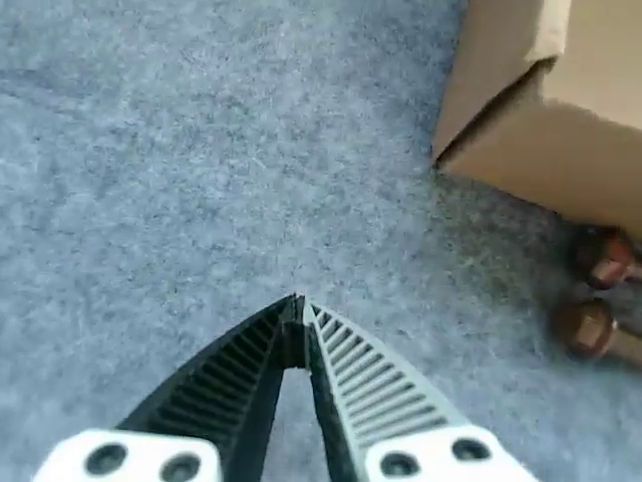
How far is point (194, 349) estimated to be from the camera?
13.2 cm

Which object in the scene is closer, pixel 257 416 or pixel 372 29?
pixel 257 416

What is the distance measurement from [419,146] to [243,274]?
0.234 ft

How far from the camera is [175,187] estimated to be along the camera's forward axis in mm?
139

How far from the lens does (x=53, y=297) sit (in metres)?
0.130

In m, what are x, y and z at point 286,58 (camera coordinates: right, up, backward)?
(-0.009, 0.058, -0.150)

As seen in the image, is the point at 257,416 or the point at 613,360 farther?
the point at 613,360

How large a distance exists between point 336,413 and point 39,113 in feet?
0.406

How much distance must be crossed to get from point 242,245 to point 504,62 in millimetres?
86

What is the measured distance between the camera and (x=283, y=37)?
151 mm

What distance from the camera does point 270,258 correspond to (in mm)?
139

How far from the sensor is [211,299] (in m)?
0.135

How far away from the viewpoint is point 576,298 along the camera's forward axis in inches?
5.87

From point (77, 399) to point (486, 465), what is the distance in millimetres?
108

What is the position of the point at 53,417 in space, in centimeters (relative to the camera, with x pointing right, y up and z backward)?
(-7.1, -5.0, -12.5)

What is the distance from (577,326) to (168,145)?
0.445ft

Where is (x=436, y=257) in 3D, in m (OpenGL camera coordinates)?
(0.039, -0.007, -0.145)

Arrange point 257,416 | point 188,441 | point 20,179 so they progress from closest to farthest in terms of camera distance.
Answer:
point 188,441, point 257,416, point 20,179

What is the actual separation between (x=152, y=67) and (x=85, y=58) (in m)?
0.020

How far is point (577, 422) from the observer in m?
0.142

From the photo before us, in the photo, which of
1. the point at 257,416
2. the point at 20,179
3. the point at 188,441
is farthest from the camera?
the point at 20,179

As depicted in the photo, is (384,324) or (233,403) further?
(384,324)

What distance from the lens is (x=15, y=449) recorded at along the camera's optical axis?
4.82 inches
